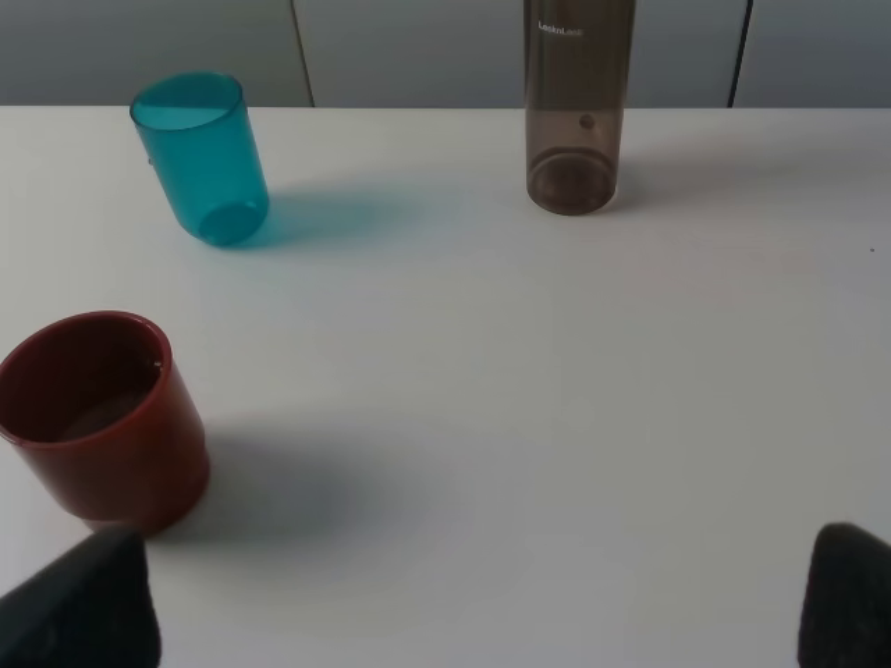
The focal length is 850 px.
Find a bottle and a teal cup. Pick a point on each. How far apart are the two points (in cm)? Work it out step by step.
Bottle: pixel (577, 38), depth ≈ 47.9 cm
Teal cup: pixel (190, 117), depth ≈ 54.7 cm
Gap across the image ≈ 23.9 cm
Depth gap = 54.7 - 47.9 = 6.8 cm
Distance = √(gap across the image² + depth gap²) = √(23.9² + 6.8²) = 24.8 cm
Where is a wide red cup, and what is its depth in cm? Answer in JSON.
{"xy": [75, 400], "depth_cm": 41.9}
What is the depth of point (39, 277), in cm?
55.5
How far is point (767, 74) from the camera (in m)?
0.733
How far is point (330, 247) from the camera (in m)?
0.564
